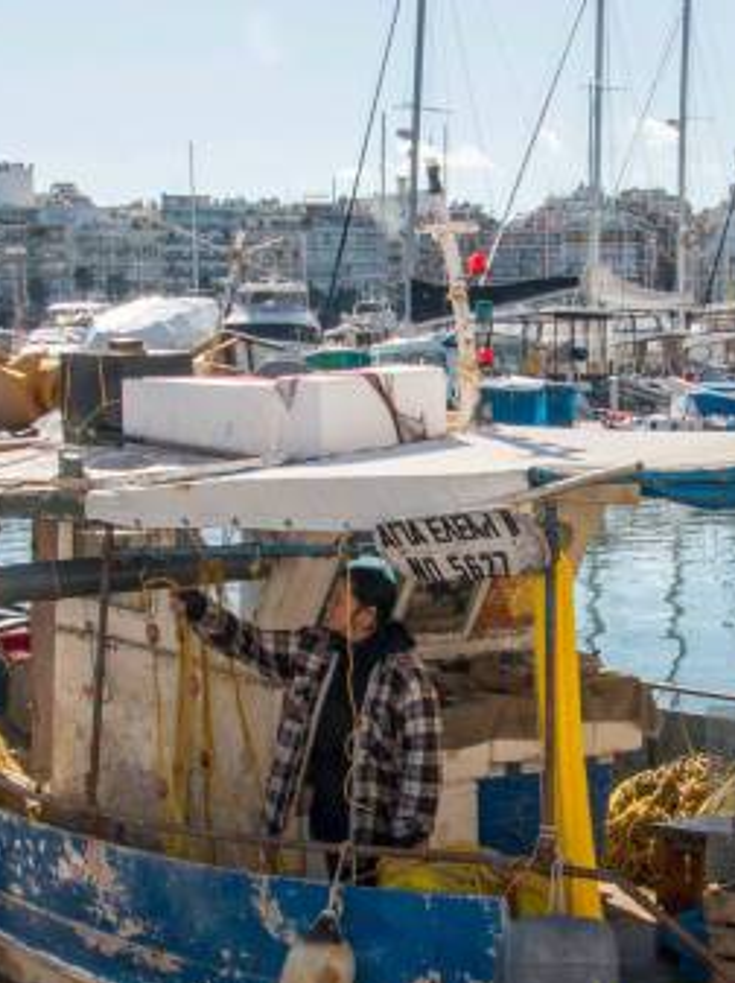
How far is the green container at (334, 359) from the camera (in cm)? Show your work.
Edges: (304, 360), (372, 357)
Physical span ≈ 36.1 cm
Apparent span = sqrt((372 - 304)^2 + (360 - 357)^2) = 68 px
Focal length ≈ 1800 px
Depth = focal length * physical span / apparent span = 1800 * 36.1 / 68 = 955.6 cm
